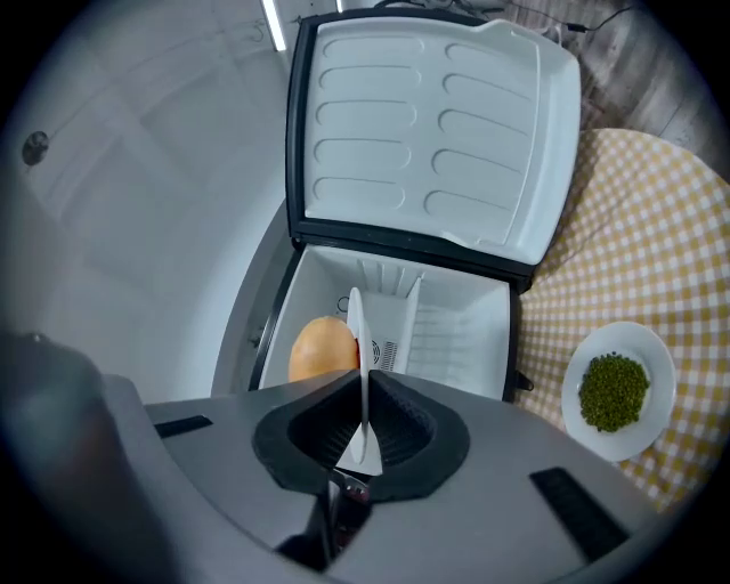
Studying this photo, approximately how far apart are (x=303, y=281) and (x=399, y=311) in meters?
0.281

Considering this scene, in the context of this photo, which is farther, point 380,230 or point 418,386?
point 380,230

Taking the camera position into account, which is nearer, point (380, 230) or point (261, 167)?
point (380, 230)

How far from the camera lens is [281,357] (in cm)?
31.2

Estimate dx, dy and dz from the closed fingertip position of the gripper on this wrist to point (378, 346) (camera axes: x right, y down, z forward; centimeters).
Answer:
(4.3, 10.3, 36.4)

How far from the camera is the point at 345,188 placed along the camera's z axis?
0.807 feet

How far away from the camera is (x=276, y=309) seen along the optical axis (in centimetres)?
30.3

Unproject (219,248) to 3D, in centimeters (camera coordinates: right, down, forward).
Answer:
(-143.0, -41.9, 137.8)

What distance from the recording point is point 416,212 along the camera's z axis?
23.9 centimetres

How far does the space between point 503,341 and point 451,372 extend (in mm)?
200

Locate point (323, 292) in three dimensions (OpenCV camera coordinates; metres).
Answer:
(-0.109, 0.005, 0.442)

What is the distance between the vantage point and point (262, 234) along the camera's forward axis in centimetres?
134.4

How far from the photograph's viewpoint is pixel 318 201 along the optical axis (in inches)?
10.43

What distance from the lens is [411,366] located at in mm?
445

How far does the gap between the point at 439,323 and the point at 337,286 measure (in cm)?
32.2

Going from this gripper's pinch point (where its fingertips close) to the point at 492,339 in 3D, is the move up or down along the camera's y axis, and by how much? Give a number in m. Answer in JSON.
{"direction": "down", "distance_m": 0.048}

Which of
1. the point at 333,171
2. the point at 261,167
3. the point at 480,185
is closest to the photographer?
the point at 480,185

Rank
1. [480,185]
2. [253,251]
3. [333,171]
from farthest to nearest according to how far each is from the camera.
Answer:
[253,251]
[333,171]
[480,185]

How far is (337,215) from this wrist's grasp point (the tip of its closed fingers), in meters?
0.242

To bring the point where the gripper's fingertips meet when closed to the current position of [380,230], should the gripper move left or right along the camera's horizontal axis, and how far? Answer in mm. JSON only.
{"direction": "right", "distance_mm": 31}

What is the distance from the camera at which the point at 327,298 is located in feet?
1.560

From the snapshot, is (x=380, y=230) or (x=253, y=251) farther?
(x=253, y=251)

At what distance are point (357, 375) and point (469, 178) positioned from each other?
0.895ft

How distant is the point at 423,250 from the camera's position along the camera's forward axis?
26.5 cm

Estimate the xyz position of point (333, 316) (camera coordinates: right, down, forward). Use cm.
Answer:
(-9.4, 7.7, 50.7)

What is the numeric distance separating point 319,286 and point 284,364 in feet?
0.641

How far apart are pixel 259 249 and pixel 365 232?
4.624ft
